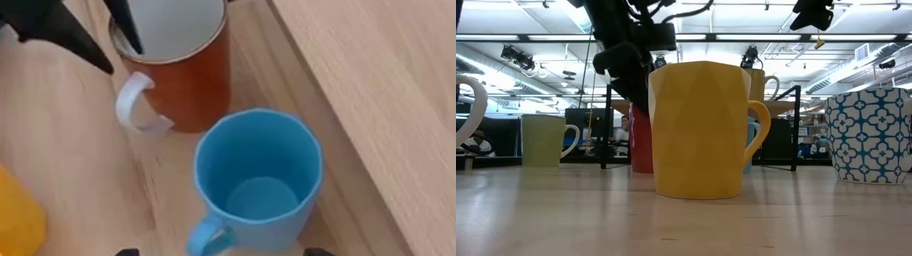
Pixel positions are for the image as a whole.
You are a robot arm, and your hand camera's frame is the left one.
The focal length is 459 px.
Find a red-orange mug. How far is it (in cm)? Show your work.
Position in the image: (190, 72)
Edge pixels: (119, 54), (228, 50)
Apparent size = √((228 - 119)² + (54 - 50)²) = 109 px
Actual size ≈ 8.6 cm
Depth = focal length · actual size / apparent size = 459 · 8.6 / 109 = 36.2 cm
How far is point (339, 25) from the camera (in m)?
0.285
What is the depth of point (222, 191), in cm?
38.7
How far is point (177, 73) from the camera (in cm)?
35.5
